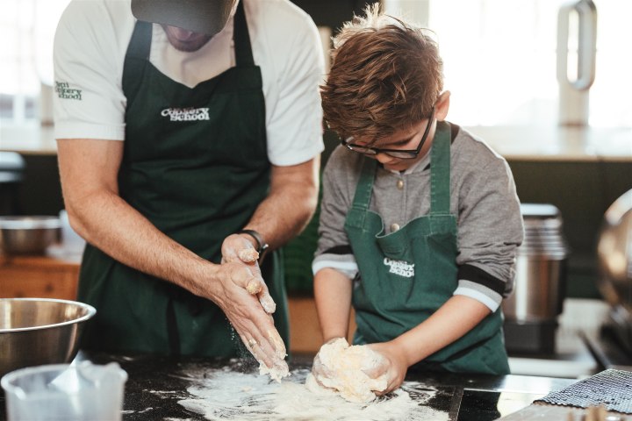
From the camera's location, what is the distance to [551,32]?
3.63m

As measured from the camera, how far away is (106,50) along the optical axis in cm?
162

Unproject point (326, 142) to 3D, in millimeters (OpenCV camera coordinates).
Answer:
(50, -311, 3543)

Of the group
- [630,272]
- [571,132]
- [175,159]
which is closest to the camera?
[175,159]

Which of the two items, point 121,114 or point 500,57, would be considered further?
point 500,57

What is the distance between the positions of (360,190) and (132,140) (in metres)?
0.51

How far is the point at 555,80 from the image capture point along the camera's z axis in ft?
12.0

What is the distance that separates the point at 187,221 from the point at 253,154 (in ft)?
0.69

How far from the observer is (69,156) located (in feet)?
5.28

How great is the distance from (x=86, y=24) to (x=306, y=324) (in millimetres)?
1482

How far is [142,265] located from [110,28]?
0.50m

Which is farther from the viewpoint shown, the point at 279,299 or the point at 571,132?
the point at 571,132

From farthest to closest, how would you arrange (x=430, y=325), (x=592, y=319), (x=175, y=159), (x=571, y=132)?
(x=571, y=132)
(x=592, y=319)
(x=175, y=159)
(x=430, y=325)

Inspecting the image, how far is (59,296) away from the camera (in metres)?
2.84

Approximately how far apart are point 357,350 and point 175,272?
0.39 metres

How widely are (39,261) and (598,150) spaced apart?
7.70 ft

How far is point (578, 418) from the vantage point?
3.49ft

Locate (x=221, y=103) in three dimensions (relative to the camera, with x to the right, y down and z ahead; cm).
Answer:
(-21, -23, 169)

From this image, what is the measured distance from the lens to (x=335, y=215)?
64.5 inches

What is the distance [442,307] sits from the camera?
4.76 ft

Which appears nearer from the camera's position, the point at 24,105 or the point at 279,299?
the point at 279,299

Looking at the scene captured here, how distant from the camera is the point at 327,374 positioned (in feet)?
4.27

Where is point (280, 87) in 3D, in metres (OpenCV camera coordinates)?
(-0.08, -0.28, 1.73)
